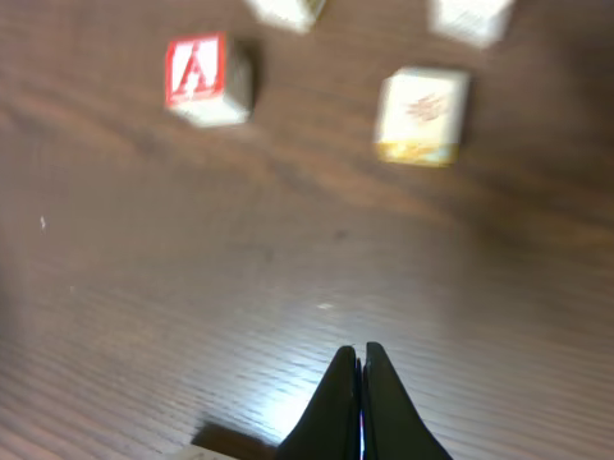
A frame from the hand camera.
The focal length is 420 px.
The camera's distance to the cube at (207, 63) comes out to 8 inches.
